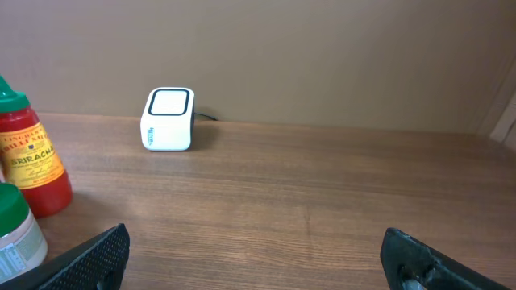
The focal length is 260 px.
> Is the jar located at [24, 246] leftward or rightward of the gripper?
Left
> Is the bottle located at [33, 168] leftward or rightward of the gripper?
Left
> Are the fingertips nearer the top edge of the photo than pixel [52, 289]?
Yes
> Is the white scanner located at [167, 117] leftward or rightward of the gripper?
Left
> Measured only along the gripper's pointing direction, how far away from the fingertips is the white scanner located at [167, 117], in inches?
~15.1 inches
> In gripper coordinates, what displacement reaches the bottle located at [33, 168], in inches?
10.4 inches to the left, 3.2 inches down, 7.6 inches forward
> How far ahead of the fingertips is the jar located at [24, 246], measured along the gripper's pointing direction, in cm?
~10.7 centimeters
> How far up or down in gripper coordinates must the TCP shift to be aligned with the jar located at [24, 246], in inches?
4.6 inches down
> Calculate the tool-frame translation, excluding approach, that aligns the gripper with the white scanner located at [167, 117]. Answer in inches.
6.5 inches to the left, 3.3 inches down
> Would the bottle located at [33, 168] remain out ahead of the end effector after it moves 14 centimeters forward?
Yes
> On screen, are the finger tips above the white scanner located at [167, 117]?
No
